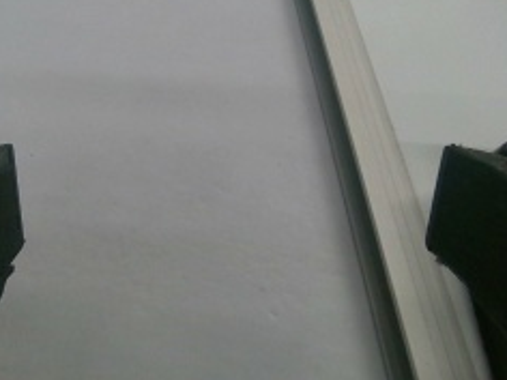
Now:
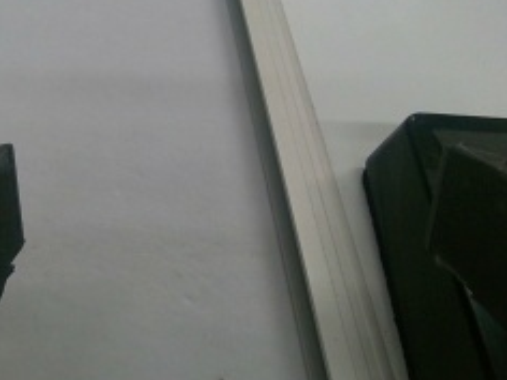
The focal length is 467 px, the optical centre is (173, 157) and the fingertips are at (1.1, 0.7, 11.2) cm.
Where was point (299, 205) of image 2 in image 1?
[384, 225]
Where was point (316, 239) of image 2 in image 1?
[403, 261]
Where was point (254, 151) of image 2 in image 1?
[333, 169]
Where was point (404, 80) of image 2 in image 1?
[491, 105]
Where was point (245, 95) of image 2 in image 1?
[321, 113]
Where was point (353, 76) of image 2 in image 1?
[432, 97]
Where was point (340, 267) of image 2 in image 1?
[428, 291]
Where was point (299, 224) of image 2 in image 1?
[385, 244]
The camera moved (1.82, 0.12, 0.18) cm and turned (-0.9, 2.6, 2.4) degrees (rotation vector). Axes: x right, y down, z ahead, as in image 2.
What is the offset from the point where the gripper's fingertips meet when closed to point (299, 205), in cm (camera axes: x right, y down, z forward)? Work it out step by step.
Match in image 1: (384, 225)
Lens distortion: small
With the camera's turn undone = (384, 225) rotated by (0.9, -2.6, -2.4) degrees = (361, 208)
Parallax in x = 361 - 299 = 62 px
Pixels from centre = 361 - 173 = 188 px
Depth = (focal length * move right - pixels from centre * move ahead) / parallax = (467 * 1.82 - 188 * 0.18) / 62 = (849.94 - 33.84) / 62 = 816.1 / 62 = 13.2 cm
Right of the camera = (x - centre x) * depth / focal length = (299 - 173) * 13.2 / 467 = 3.6 cm
Down from the camera = (y - centre y) * depth / focal length = (205 - 157) * 13.2 / 467 = 1.4 cm
From the fingertips = (right, down, depth) - fingertips = (3.6, 1.4, 13.2) - (1.1, 0.7, 11.2) = (2.5, 0.7, 2.0) cm
Between the fingers? no
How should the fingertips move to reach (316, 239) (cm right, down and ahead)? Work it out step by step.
Match in image 1: (403, 261)
Lens distortion: small
With the camera's turn undone = (403, 261) rotated by (0.9, -2.6, -2.4) degrees = (380, 242)
Parallax in x = 380 - 316 = 64 px
Pixels from centre = 380 - 173 = 207 px
Depth = (focal length * move right - pixels from centre * move ahead) / parallax = (467 * 1.82 - 207 * 0.18) / 64 = (849.94 - 37.26) / 64 = 812.68 / 64 = 12.7 cm
Right of the camera = (x - centre x) * depth / focal length = (316 - 173) * 12.7 / 467 = 3.9 cm
Down from the camera = (y - centre y) * depth / focal length = (239 - 157) * 12.7 / 467 = 2.2 cm
From the fingertips = (right, down, depth) - fingertips = (3.9, 2.2, 12.7) - (1.1, 0.7, 11.2) = (2.8, 1.5, 1.5) cm
Between the fingers? no
